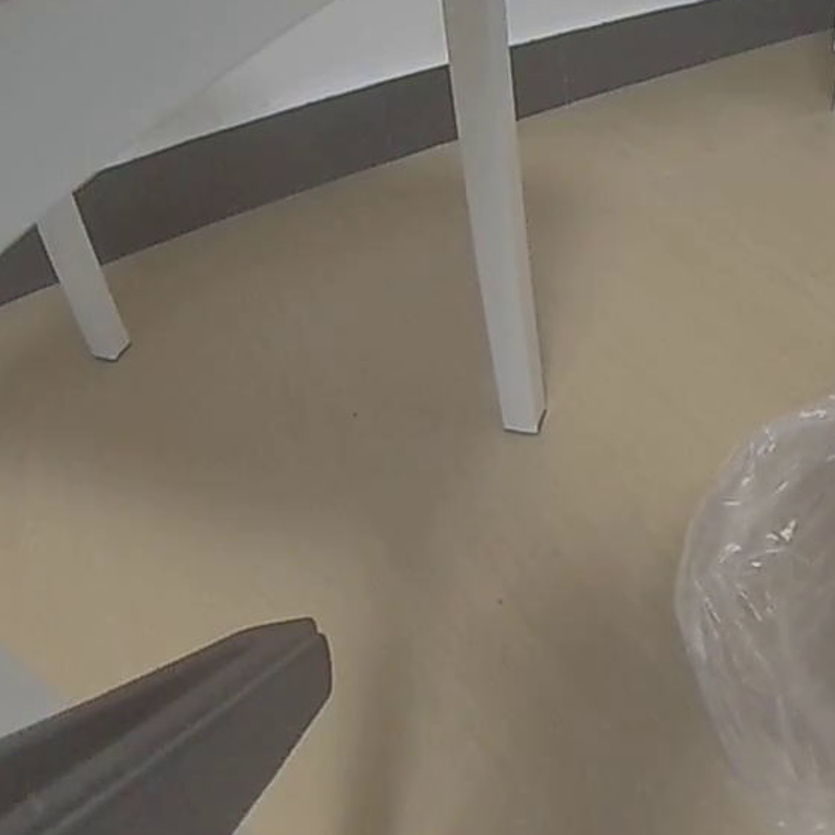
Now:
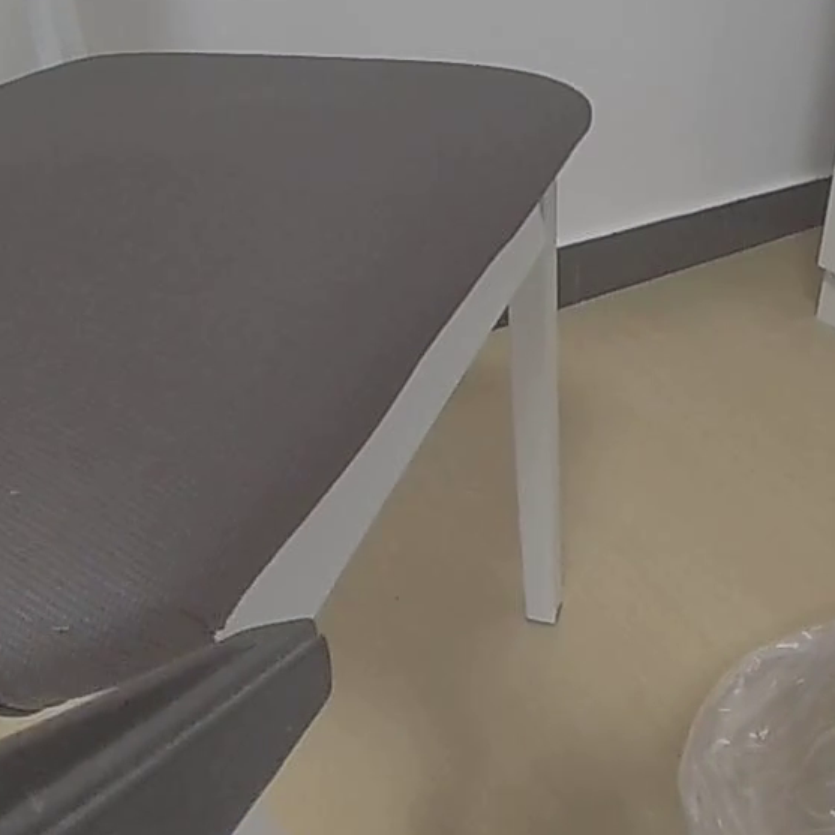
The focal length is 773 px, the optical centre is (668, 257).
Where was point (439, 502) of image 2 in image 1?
[406, 310]
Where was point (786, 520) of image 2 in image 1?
[805, 317]
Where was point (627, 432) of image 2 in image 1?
[621, 229]
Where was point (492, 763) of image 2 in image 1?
[459, 598]
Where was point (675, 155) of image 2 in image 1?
out of view
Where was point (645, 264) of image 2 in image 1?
[639, 62]
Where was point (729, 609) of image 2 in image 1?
[741, 413]
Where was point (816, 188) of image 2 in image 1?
out of view
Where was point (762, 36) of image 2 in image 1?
out of view
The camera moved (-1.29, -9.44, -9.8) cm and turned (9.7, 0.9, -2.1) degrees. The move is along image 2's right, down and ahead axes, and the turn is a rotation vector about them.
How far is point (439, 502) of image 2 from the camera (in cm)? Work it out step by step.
In image 1: (406, 310)
Lens distortion: too large to triangulate
Depth ~ 70.8 cm
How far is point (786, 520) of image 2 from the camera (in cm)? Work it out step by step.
In image 1: (805, 317)
Lens distortion: too large to triangulate
Depth ~ 72.7 cm
